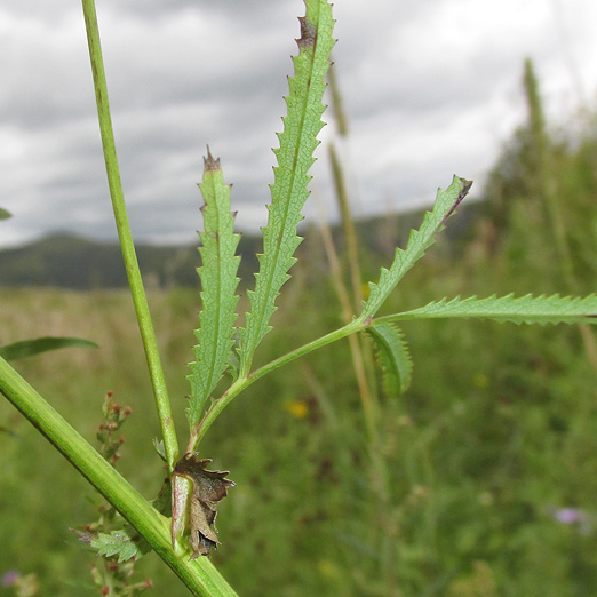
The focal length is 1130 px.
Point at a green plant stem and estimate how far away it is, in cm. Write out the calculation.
Pixel: (265, 371)
Endpoints: (188, 444), (361, 318)
Apparent size = sqrt((361 - 188)**2 + (444 - 318)**2) = 214 px
True size ~ 2.8 cm
Distance from the camera = focal length * true size / apparent size = 1130 * 2.8 / 214 = 14.8 cm
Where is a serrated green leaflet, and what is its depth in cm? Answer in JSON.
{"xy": [292, 166], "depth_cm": 14.4}
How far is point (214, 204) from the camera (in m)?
0.144
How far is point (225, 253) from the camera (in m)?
0.144
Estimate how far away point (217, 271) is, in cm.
14.3
